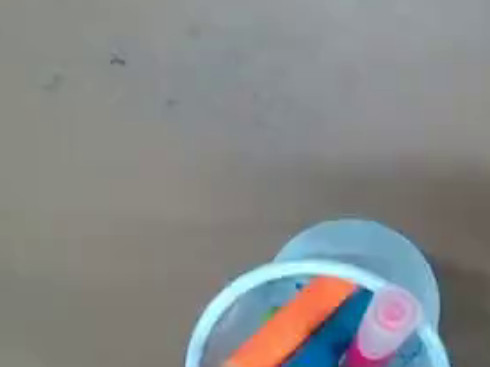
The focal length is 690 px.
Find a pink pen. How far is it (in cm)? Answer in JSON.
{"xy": [391, 316], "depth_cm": 21.9}
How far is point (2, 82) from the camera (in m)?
0.324
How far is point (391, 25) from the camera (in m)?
0.290
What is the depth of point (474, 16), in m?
0.284
